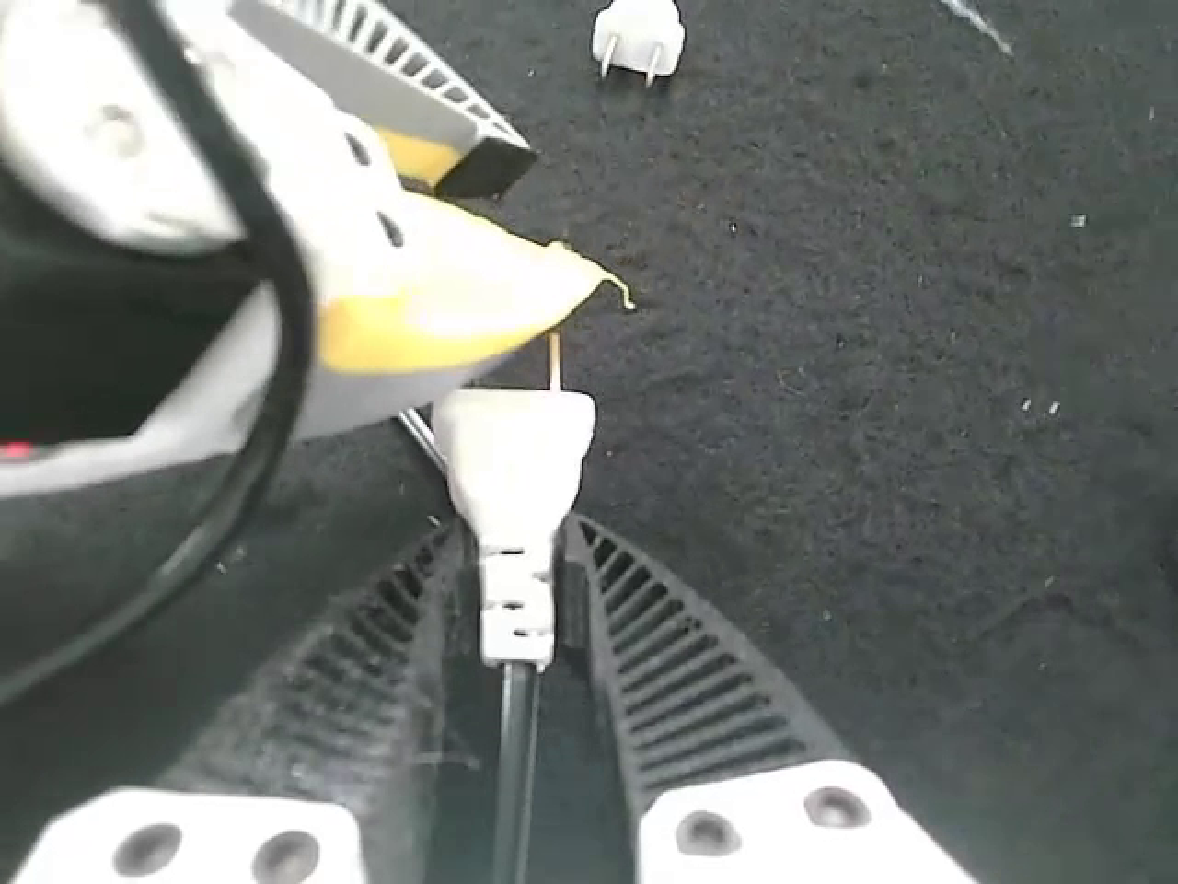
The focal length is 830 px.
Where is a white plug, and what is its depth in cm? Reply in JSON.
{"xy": [639, 35], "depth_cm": 23.2}
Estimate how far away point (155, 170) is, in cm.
6.5
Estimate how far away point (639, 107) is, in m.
0.24
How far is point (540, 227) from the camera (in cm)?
21.6
